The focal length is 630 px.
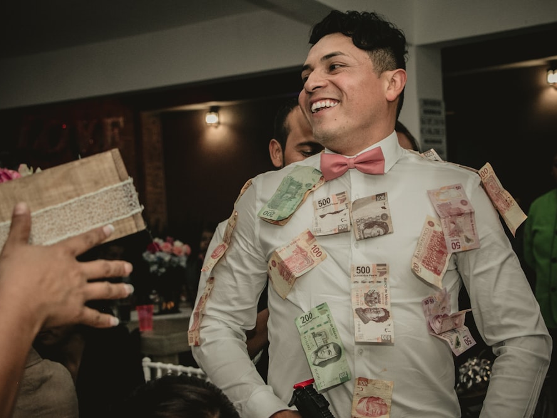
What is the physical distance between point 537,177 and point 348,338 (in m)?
6.53

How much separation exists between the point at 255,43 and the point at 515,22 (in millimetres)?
2098

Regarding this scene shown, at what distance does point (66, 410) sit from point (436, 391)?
85cm

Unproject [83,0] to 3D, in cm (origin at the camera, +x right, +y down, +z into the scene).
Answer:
(-150, -161, 487)

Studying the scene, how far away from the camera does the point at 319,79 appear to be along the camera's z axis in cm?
156

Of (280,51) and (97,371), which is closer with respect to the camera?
(97,371)

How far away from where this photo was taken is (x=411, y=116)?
4597mm

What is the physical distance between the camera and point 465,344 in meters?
1.47

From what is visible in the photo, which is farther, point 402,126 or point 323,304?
point 402,126

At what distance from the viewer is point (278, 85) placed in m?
7.92

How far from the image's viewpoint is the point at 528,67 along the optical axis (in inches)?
290

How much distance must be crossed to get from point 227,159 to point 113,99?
5.48 feet

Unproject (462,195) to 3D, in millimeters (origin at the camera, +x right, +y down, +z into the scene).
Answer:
(429, -31, 1461)

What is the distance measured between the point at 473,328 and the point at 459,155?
5.32 meters

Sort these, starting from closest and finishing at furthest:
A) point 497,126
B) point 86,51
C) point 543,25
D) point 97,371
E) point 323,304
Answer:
point 323,304 < point 97,371 < point 543,25 < point 86,51 < point 497,126

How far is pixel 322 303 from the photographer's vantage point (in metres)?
1.47

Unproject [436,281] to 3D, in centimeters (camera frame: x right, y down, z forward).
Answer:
(35, 16, 140)

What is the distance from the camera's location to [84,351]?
2.21m

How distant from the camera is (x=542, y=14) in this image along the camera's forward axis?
4.14 metres

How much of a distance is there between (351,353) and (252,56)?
4.21 metres

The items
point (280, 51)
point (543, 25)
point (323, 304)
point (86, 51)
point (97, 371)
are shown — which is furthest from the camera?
point (86, 51)

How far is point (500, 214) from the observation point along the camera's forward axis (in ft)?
4.87

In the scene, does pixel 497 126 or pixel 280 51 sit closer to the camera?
pixel 280 51
